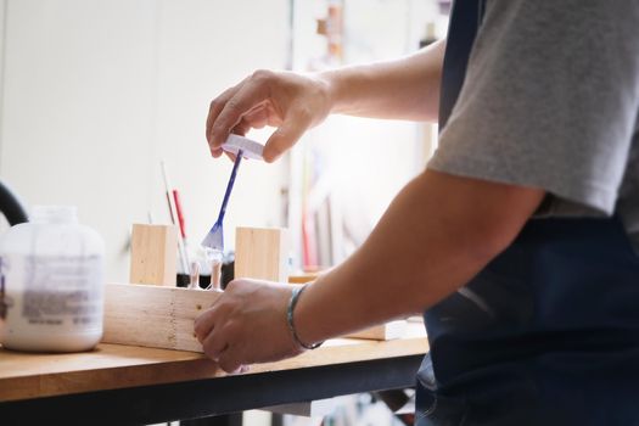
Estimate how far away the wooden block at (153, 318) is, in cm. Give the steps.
Edge pixels: (105, 286), (217, 298)
Physical size ≈ 10.6 cm
Size in the image = √((217 - 105)² + (298 - 286)²) = 113 px
Focal length ≈ 1620 px
Depth = focal length · physical size / size in the image = 1620 · 10.6 / 113 = 152.0 cm
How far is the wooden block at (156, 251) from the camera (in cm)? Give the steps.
Edge pixels: (153, 224), (153, 285)
Physical size ≈ 6.1 cm
Size in the image = 285 - 224 = 61 px
Depth = focal length · physical size / size in the image = 1620 · 6.1 / 61 = 162.0 cm
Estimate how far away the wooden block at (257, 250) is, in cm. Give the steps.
Edge pixels: (261, 227), (261, 279)
Physical size ≈ 5.3 cm
Size in the image = 279 - 227 = 52 px
Depth = focal length · physical size / size in the image = 1620 · 5.3 / 52 = 165.1 cm
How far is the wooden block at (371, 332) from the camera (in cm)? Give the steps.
Edge pixels: (343, 337), (407, 322)
Physical size ≈ 6.9 cm
Size in the image = √((407 - 343)² + (337 - 322)²) = 66 px
Depth = focal length · physical size / size in the image = 1620 · 6.9 / 66 = 169.4 cm
